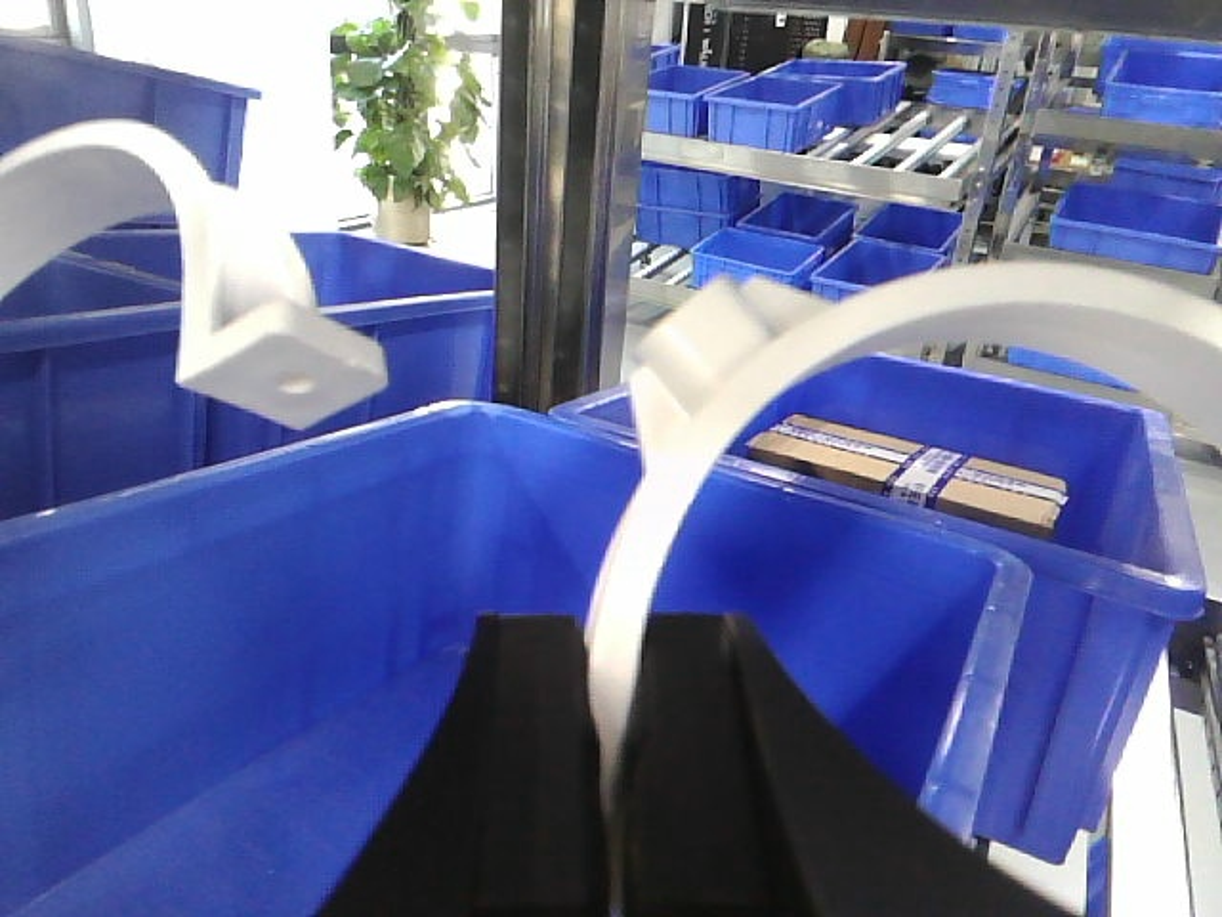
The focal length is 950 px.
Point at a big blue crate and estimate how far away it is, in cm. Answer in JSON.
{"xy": [1117, 572], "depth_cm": 44.2}
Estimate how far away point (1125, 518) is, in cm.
65.3
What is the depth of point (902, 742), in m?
0.469
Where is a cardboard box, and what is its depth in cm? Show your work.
Location: (1003, 495)
Opposite edges: (761, 432), (1061, 510)
Span in the image = sqrt((1061 - 761)^2 + (510 - 432)^2) = 310 px
Physical span: about 25.7 cm
Depth = focal length * physical span / span in the image = 950 * 25.7 / 310 = 78.8 cm
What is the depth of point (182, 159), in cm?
21.7
